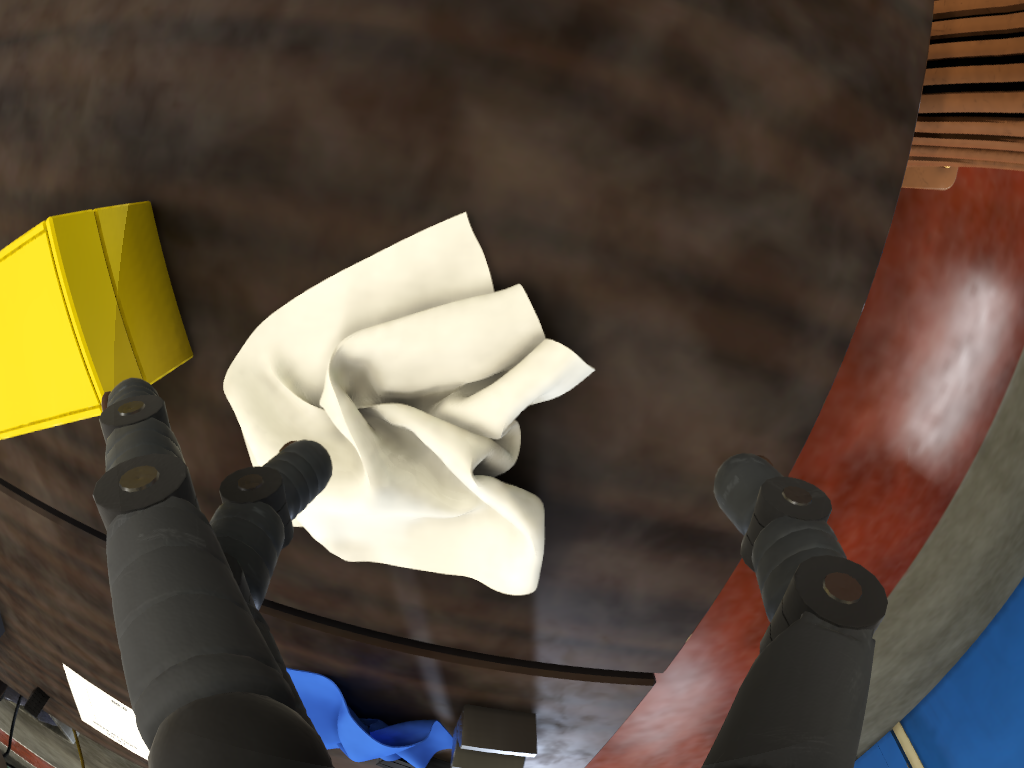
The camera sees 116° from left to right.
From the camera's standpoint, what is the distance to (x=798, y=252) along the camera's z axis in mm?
221

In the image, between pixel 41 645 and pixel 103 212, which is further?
pixel 41 645

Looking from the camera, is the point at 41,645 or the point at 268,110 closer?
the point at 268,110

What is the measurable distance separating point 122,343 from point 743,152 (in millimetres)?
302

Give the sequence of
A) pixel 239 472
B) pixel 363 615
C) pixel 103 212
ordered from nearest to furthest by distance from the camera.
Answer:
pixel 239 472 < pixel 103 212 < pixel 363 615

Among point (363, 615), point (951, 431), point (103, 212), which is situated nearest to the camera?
point (103, 212)

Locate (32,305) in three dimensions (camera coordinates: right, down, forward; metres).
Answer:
(-0.215, -0.035, 0.153)

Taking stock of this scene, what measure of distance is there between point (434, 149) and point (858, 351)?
51.15 inches

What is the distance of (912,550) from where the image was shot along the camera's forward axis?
4.547 feet

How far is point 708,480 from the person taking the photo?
0.884ft

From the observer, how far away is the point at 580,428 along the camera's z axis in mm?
257

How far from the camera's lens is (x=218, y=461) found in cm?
26.7

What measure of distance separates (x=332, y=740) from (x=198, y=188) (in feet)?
1.394

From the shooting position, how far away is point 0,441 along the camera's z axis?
10.55 inches

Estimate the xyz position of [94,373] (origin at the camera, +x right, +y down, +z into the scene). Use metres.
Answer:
(-0.179, -0.004, 0.166)

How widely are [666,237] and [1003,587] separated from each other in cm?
297.8

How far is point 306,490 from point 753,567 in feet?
0.374

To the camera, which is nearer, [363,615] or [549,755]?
[363,615]

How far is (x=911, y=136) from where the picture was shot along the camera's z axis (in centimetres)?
19.3

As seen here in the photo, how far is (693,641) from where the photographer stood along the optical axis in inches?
58.79

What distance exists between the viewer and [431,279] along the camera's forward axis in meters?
0.227

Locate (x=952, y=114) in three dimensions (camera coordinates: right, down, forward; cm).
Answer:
(56.1, -34.3, 40.6)

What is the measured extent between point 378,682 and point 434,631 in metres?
0.088
